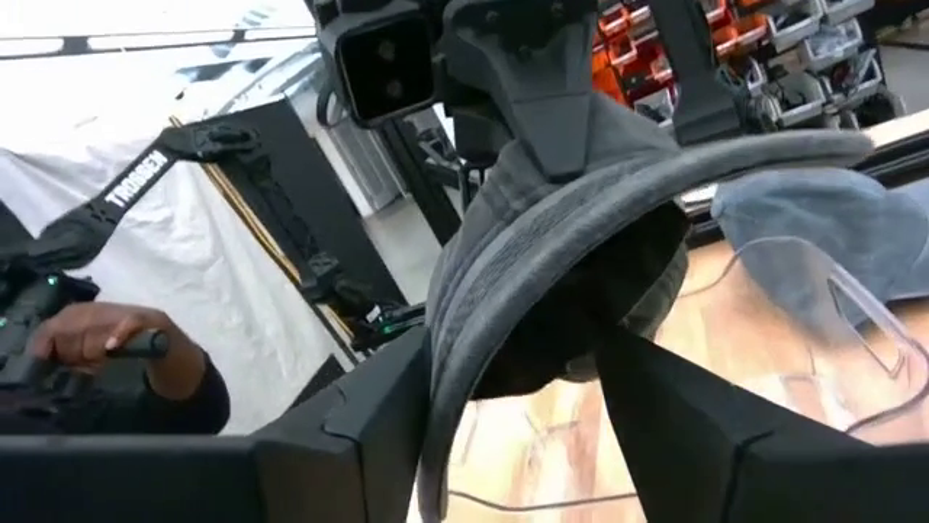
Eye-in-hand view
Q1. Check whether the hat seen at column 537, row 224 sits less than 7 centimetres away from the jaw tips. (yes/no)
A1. yes

